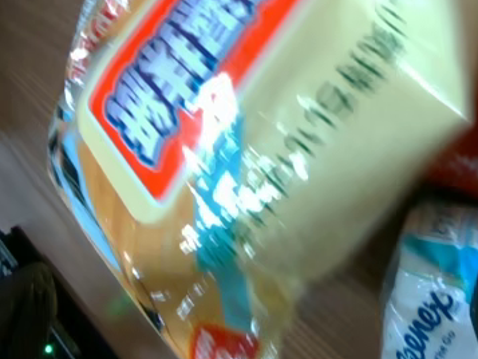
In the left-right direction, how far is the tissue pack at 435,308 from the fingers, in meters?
That's 0.041 meters right.

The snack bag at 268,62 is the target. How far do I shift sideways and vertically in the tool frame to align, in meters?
Shift 0.001 meters right and 0.046 meters up.

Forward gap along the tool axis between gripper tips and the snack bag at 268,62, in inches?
Around 0.6 inches forward.

